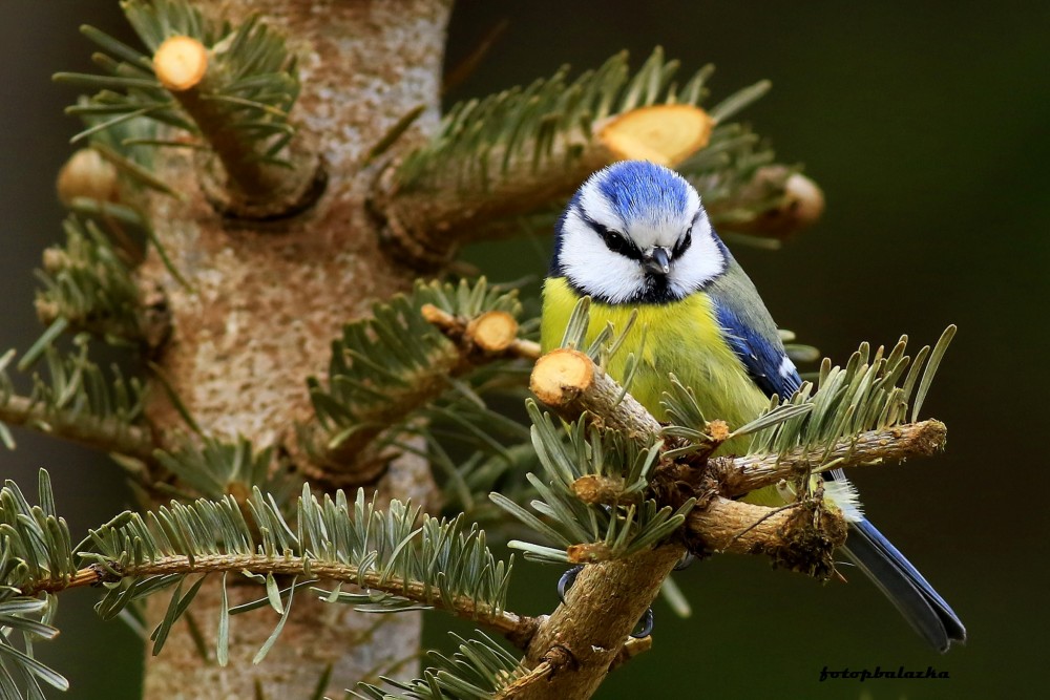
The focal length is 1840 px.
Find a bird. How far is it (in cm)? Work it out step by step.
Location: (699, 337)
Opposite edges: (578, 190), (947, 648)
Apparent span = sqrt((947 - 578)^2 + (648 - 190)^2) = 588 px
Physical span: about 10.4 cm
Depth = focal length * physical span / apparent span = 1840 * 10.4 / 588 = 32.5 cm
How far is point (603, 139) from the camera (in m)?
0.301
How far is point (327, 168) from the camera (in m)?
0.315
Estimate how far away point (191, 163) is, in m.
0.321
